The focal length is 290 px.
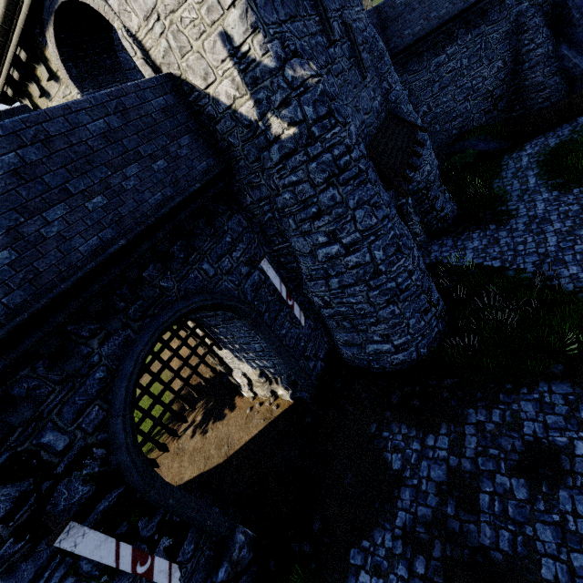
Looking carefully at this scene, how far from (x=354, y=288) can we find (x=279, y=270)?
305cm

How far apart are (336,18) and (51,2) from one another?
815cm

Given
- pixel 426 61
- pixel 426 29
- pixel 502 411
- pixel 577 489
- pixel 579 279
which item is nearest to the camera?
pixel 577 489

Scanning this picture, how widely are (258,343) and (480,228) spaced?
11.7 metres

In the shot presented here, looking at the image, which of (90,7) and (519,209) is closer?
(90,7)

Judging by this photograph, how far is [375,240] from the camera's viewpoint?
846 centimetres

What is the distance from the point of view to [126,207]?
6.26 metres

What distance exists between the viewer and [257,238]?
33.2ft

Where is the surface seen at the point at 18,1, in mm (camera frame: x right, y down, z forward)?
(-7038, -7484, 7520)

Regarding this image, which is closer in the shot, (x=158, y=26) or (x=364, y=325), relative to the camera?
(x=158, y=26)

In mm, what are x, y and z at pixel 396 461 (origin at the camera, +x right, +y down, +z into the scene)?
(2983, 4817, 8266)

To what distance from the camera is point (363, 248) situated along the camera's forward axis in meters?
8.48

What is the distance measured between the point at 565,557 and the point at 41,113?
12.8 m

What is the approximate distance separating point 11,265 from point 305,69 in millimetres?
7180

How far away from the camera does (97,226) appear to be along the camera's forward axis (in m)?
5.78

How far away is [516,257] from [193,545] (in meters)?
14.2

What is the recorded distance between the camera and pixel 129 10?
23.0 ft

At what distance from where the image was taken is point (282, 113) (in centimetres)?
714

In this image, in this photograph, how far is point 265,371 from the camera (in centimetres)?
1198

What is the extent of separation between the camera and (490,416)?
311 inches

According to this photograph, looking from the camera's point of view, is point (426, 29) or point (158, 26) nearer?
point (158, 26)

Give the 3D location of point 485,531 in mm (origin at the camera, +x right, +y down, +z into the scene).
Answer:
(4205, 5214, 6332)

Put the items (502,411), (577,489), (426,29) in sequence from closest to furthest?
1. (577,489)
2. (502,411)
3. (426,29)
